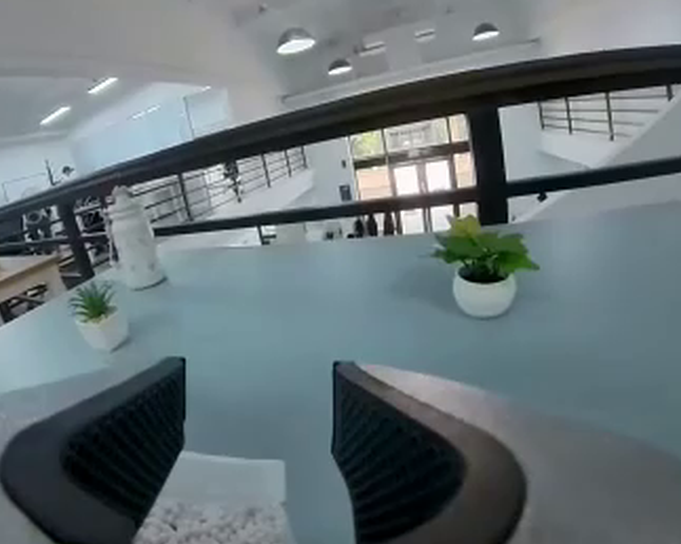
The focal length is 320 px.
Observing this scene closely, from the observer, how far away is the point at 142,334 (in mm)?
377

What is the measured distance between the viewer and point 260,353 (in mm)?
328

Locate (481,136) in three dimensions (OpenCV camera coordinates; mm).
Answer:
(286, -250, 586)

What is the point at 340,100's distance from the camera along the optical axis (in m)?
0.587

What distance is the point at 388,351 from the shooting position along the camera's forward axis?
31.1 centimetres

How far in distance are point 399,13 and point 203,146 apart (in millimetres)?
5712

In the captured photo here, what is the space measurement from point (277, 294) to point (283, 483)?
0.279 metres

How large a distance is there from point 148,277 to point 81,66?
335.3cm

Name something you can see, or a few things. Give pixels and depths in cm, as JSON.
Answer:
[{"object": "lid", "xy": [222, 479], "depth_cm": 19.4}]

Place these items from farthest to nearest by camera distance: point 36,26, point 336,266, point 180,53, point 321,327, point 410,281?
point 180,53 → point 36,26 → point 336,266 → point 410,281 → point 321,327

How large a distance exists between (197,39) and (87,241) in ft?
13.944

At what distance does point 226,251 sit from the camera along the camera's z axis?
0.644 m

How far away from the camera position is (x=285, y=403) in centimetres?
26.2

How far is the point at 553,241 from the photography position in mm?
449

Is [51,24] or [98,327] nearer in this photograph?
[98,327]

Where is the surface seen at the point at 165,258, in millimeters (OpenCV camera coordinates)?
(-400, -21, 665)

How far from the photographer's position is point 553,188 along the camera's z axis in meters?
0.602

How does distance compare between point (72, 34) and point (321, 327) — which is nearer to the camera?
point (321, 327)
